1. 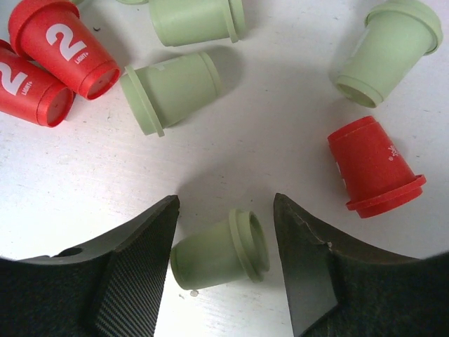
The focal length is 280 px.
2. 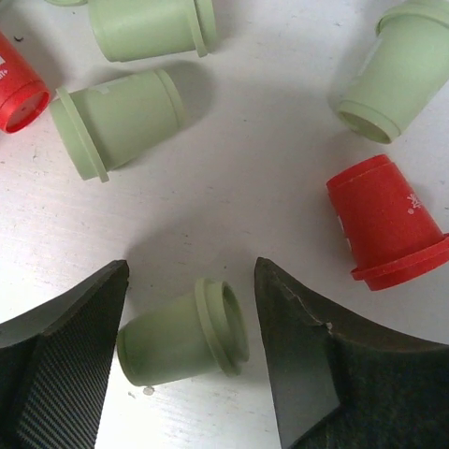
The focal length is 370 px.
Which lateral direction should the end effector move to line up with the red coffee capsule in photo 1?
right
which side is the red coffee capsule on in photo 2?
right
